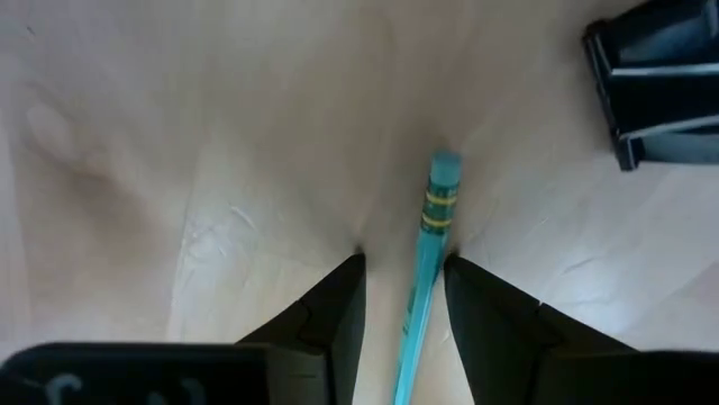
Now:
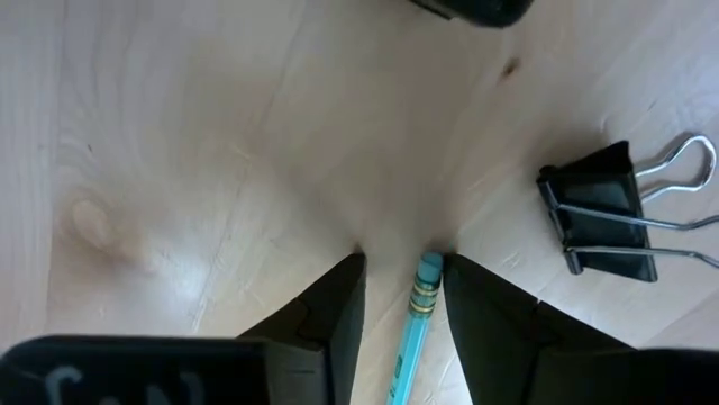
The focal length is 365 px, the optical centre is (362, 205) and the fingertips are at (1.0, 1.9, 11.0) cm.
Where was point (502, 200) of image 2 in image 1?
[536, 80]
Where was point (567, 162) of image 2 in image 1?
[623, 11]
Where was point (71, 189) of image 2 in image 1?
[19, 85]
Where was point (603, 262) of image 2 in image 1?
[665, 149]
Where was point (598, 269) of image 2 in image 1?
[658, 161]
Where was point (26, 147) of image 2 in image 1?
out of view
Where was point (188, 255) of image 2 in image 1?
[164, 177]
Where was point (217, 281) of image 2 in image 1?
[200, 202]
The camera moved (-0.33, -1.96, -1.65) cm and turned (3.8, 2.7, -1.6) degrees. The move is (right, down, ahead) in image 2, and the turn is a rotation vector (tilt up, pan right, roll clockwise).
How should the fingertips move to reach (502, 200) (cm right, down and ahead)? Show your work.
Same point in image 1: (536, 80)
Lens distortion: small
Without the rotation = (536, 80) rotated by (-3.8, -2.7, 1.6) degrees = (515, 113)
Shift in y = 113 − 200 = -87 px
Pixels from centre = 113 − 205 = -92 px
Depth = (focal length × move down − pixels from centre × move ahead) / shift = (365 × (-1.96) − (-92) × (-1.65)) / (-87) = (-715.4 − 151.8) / (-87) = -867.2 / (-87) = 10.0 cm
Right of the camera = (x − centre x) × depth / focal length = (502 − 362) × 10.0 / 365 = 3.8 cm
Down from the camera = (y − centre y) × depth / focal length = (200 − 205) × 10.0 / 365 = -0.1 cm
Offset = (right, down, depth) − fingertips = (3.8, -0.1, 10.0) − (1.0, 1.9, 11.0) = (2.8, -2.0, -1.0) cm
Would closing now pinch that exact spot? no
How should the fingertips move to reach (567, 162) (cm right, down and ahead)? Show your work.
Same point in image 1: (623, 11)
Lens distortion: small
Without the rotation = (623, 11) rotated by (-3.8, -2.7, 1.6) degrees = (595, 53)
Shift in y = 53 − 162 = -109 px
Pixels from centre = 53 − 205 = -152 px
Depth = (focal length × move down − pixels from centre × move ahead) / shift = (365 × (-1.96) − (-152) × (-1.65)) / (-109) = (-715.4 − 250.8) / (-109) = -966.2 / (-109) = 8.9 cm
Right of the camera = (x − centre x) × depth / focal length = (567 − 362) × 8.9 / 365 = 5.0 cm
Down from the camera = (y − centre y) × depth / focal length = (162 − 205) × 8.9 / 365 = -1.0 cm
Offset = (right, down, depth) − fingertips = (5.0, -1.0, 8.9) − (1.0, 1.9, 11.0) = (4.0, -2.9, -2.1) cm
Would closing now pinch that exact spot? no
